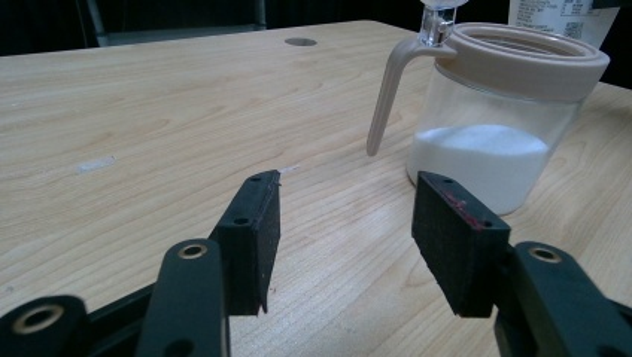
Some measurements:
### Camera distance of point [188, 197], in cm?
19.1

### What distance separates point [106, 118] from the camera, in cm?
26.1

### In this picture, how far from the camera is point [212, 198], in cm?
19.2

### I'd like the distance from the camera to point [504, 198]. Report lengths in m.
0.188

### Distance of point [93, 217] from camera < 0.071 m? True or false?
False

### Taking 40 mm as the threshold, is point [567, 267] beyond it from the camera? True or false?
True

